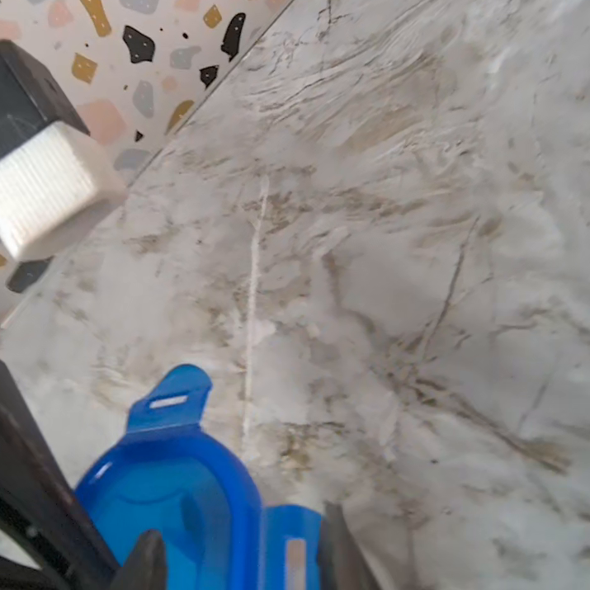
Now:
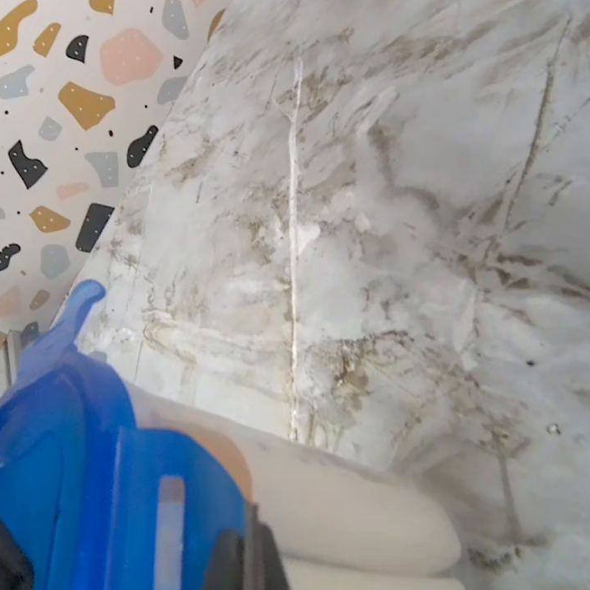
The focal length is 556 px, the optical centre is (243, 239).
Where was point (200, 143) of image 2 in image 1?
[163, 223]
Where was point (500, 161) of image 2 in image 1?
[423, 307]
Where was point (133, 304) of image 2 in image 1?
[80, 357]
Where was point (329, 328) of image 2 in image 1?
[278, 412]
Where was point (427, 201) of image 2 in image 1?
[366, 325]
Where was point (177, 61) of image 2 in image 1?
[138, 135]
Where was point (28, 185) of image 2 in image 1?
out of view
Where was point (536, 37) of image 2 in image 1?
[455, 223]
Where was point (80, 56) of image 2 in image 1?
hidden
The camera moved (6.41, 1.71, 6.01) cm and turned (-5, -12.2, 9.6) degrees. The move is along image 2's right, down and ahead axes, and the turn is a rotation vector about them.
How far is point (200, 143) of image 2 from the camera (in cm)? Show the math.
Same point in image 1: (163, 223)
Lens distortion: small, but non-square pixels can throw off triangulation
Depth ≈ 44.2 cm
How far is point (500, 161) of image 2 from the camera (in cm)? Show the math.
Same point in image 1: (423, 307)
Lens distortion: small
With the camera's turn undone = (423, 307) rotated by (5, 12.2, -9.6) degrees = (570, 218)
Shift in x = 570 - 500 = 70 px
Pixels from centre = 570 - 243 = 327 px
Depth = (focal length * move right - pixels from centre * move ahead) / shift = (556 * 6.41 - 327 * 6.01) / 70 = (3563.96 - 1965.27) / 70 = 1598.69 / 70 = 22.8 cm
